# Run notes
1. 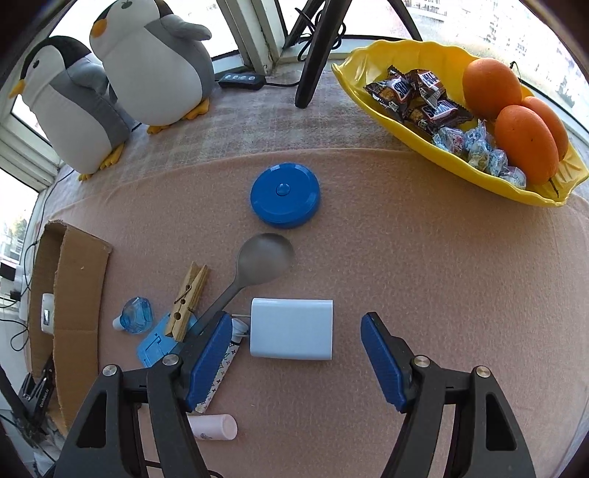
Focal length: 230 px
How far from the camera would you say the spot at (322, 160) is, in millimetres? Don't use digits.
One hundred sixty-nine millimetres

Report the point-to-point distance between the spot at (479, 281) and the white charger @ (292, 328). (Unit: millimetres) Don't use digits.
One hundred thirty-six millimetres

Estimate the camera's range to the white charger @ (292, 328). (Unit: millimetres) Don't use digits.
One hundred twenty millimetres

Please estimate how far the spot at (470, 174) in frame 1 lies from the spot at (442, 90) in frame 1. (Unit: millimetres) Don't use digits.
One hundred seventeen millimetres

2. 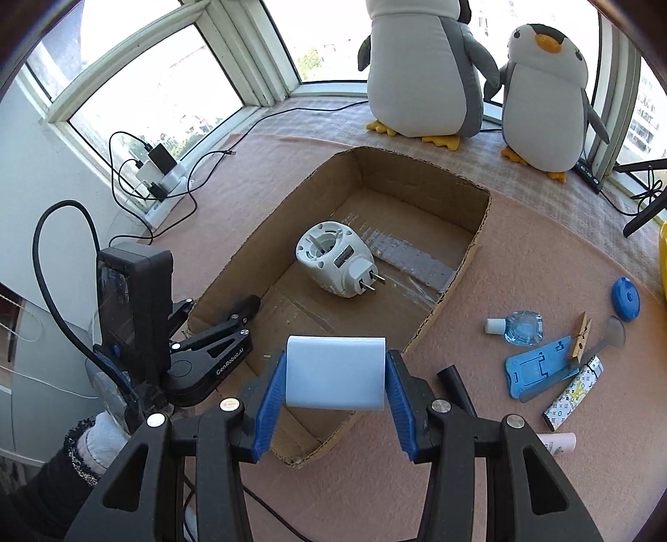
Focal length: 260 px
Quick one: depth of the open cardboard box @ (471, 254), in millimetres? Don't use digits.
One hundred sixty-eight millimetres

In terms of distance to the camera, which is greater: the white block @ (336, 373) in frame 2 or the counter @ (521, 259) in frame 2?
The counter

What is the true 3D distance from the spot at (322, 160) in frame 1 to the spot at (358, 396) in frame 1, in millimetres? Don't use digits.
One hundred seventy-four millimetres

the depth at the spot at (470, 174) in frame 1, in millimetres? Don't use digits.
Ninety-nine millimetres

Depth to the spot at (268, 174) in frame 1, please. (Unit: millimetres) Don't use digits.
One hundred fifty-nine millimetres

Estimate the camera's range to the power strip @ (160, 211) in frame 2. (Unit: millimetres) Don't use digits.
Four hundred twenty millimetres

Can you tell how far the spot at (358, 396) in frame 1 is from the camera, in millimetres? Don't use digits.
One hundred twenty-two millimetres

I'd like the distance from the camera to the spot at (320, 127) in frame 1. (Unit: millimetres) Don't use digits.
One hundred eighty-three millimetres

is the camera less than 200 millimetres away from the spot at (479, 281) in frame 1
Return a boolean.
True

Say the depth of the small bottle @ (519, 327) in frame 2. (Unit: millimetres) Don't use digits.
One hundred seventy-five millimetres

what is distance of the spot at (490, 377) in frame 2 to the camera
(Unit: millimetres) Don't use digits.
One hundred seventy-eight millimetres

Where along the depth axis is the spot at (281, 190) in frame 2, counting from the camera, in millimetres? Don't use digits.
Three hundred forty-six millimetres

